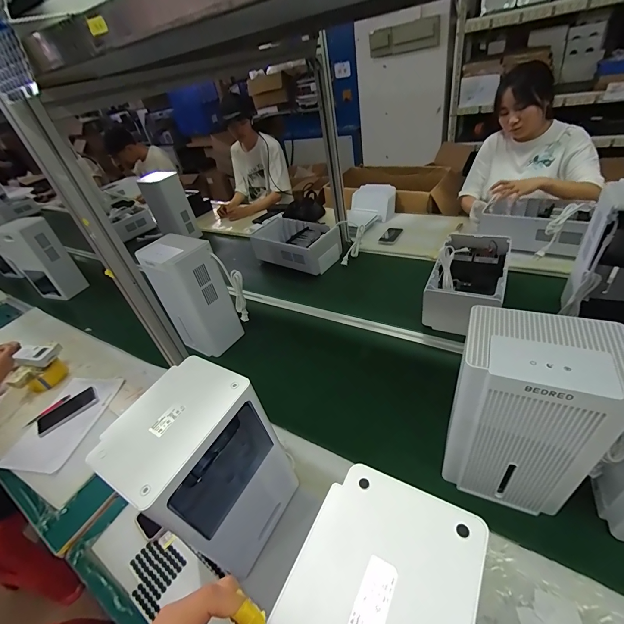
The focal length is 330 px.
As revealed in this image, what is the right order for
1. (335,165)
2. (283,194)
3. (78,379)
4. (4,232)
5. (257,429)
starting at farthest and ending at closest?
1. (283,194)
2. (4,232)
3. (335,165)
4. (78,379)
5. (257,429)

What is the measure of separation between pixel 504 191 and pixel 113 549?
1483 mm

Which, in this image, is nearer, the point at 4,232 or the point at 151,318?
the point at 151,318

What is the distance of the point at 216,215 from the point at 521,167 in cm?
164.4

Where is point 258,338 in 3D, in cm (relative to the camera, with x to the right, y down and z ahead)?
(-17.2, 8.4, 106.0)

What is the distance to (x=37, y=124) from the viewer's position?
51.5 cm

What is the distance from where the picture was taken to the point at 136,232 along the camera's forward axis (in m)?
2.04

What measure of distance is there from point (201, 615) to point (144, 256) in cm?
87.1

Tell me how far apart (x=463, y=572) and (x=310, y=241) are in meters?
1.21

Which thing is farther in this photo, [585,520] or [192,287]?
[192,287]

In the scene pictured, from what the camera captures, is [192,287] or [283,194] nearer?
[192,287]

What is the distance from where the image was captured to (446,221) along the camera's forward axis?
142.8cm

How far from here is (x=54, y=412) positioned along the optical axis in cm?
97.6

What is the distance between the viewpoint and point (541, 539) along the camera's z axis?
23.74 inches

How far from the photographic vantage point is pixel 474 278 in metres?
1.02

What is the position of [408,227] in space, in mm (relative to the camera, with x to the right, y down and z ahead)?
(434, -378, 1467)

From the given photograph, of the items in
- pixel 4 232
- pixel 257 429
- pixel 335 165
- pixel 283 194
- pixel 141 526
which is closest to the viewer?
pixel 257 429

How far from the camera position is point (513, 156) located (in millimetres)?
1367

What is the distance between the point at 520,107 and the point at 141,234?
2050mm

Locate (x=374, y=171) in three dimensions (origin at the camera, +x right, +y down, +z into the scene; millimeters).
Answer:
(381, -861, 2002)

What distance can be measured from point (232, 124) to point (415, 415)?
1.74m

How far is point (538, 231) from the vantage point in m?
1.10

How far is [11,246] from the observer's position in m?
1.44
